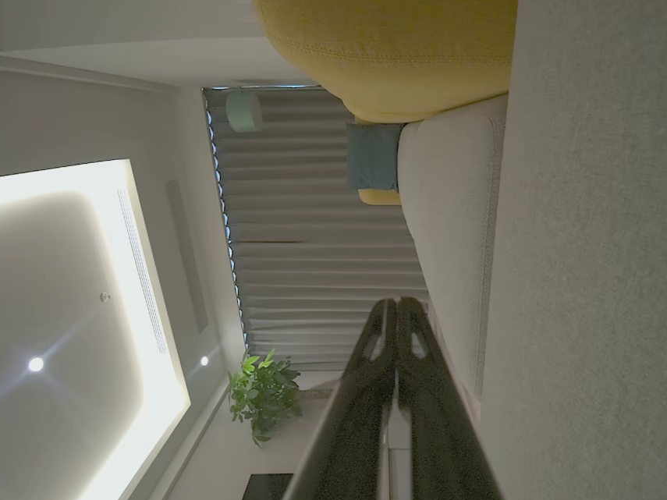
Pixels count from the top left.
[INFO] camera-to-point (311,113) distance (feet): 12.3
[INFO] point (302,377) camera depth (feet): 14.2
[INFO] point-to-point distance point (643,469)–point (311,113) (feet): 12.6
